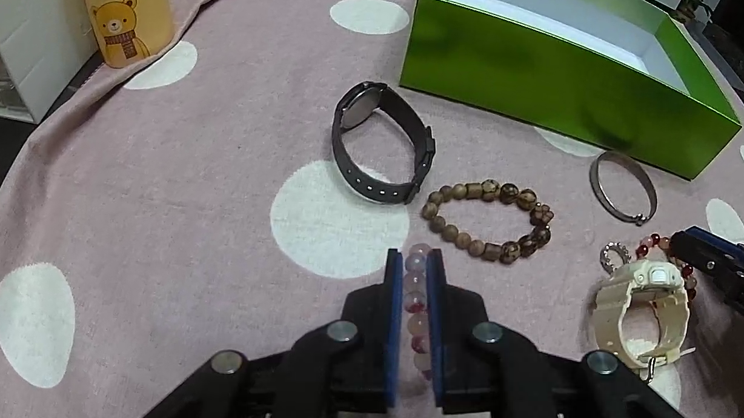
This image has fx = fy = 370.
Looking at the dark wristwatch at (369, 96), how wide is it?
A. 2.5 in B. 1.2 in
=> A
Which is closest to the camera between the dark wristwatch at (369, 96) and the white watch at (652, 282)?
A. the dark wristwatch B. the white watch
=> B
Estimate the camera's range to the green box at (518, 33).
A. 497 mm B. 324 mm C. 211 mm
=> C
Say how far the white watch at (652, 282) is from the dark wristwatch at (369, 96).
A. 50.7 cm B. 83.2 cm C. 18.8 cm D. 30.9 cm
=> C
